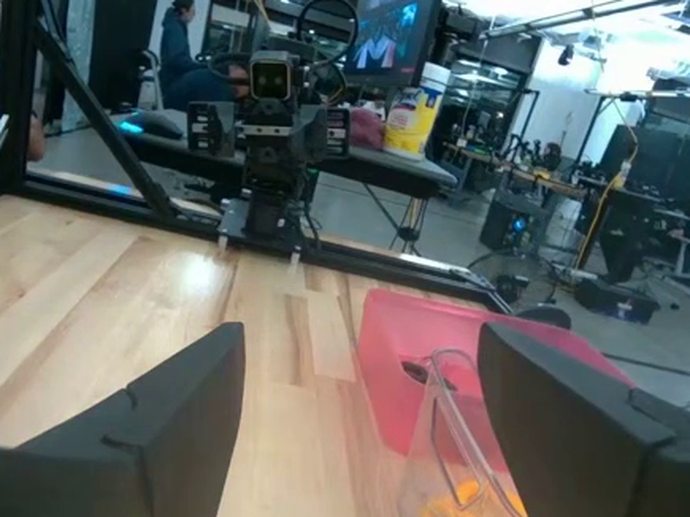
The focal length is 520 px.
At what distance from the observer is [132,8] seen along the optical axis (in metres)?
4.977

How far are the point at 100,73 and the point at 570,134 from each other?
15.389 ft

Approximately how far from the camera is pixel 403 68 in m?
1.039

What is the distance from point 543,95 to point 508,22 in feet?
2.645

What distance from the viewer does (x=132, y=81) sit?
5132 millimetres

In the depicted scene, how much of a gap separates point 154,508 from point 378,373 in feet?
1.335

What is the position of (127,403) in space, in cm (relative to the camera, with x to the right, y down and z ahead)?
(-2.9, 1.9, 6.7)

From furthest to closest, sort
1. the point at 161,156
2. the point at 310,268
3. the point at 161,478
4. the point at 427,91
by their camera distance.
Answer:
1. the point at 427,91
2. the point at 161,156
3. the point at 310,268
4. the point at 161,478

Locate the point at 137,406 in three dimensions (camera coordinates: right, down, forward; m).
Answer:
(-0.027, 0.020, 0.066)

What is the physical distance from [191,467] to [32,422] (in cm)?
31.5

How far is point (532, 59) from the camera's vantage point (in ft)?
17.456

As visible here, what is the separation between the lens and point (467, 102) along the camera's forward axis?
5.369m

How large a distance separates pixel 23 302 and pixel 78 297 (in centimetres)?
4.9

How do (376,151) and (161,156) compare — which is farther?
(376,151)

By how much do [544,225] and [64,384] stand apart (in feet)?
16.105

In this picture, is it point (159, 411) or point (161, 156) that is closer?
point (159, 411)

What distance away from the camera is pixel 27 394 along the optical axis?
0.340m

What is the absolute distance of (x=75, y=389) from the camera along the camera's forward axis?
1.178 ft

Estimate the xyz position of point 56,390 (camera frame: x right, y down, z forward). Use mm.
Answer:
(-205, 94, 352)

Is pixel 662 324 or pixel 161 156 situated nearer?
pixel 161 156

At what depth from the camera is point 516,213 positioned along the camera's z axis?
4.857 m

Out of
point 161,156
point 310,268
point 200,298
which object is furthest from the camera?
point 161,156

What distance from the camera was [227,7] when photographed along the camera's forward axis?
15.911 feet
